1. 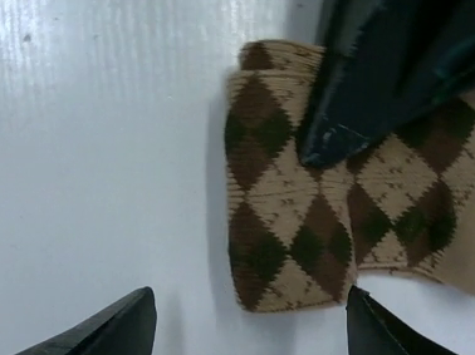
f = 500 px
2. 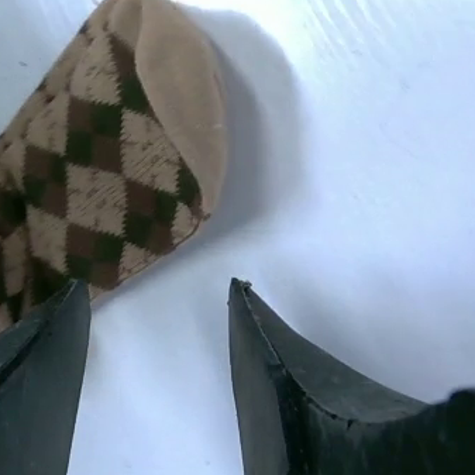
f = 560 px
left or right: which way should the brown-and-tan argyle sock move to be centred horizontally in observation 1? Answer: Left.
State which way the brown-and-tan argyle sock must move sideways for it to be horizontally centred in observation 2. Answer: Right.
